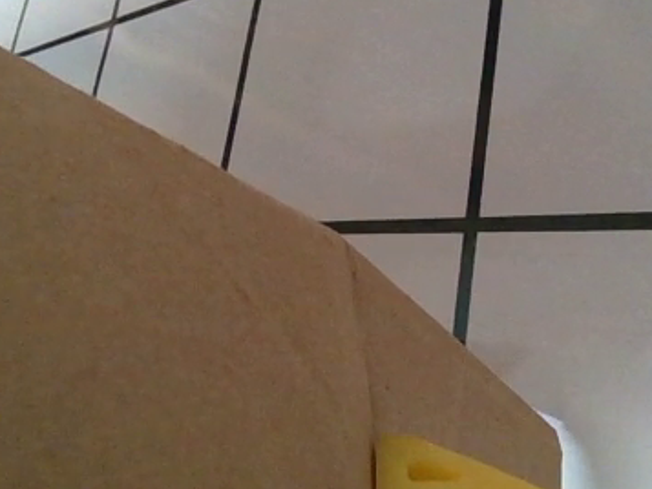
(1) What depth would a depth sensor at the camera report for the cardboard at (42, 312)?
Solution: Roughly 0.055 m from the viewpoint.
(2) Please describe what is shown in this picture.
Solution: The picture shows a large piece of creased brown cardboard in front of pale tiles with dark grout lines, with part of a yellow object visible at the bottom edge.
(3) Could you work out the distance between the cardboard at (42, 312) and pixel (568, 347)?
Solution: I get 0.127 m.
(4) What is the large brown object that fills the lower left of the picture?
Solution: A piece of cardboard
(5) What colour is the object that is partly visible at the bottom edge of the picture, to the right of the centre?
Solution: The object is yellow.
